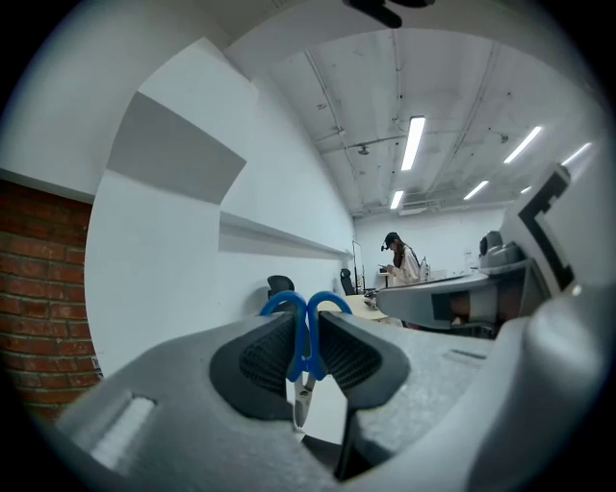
Operator: How far is the point at x=388, y=165 located from the point at x=304, y=201?
Options: 4.7 feet | 8.9 feet
Robot: 8.9 feet
Operator: hey which is further back, the point at x=364, y=118 or the point at x=227, y=282
Options: the point at x=364, y=118 | the point at x=227, y=282
Robot: the point at x=364, y=118
Operator: Which is closer to where the photo was taken from, the point at x=388, y=165 or the point at x=304, y=201?
Options: the point at x=388, y=165 | the point at x=304, y=201
Robot: the point at x=304, y=201
Operator: What's the 3D distance the point at x=346, y=203 to the point at x=422, y=253?
Options: 4.6 feet | 10.0 feet | 2.1 feet
Robot: 10.0 feet
Operator: Which is at a greater distance from the camera, the point at x=422, y=253 or the point at x=330, y=255?
Options: the point at x=330, y=255 | the point at x=422, y=253
Robot: the point at x=422, y=253
Operator: distance from camera to the point at x=346, y=203?
Options: 13.5 feet | 30.8 feet | 20.4 feet
Robot: 13.5 feet
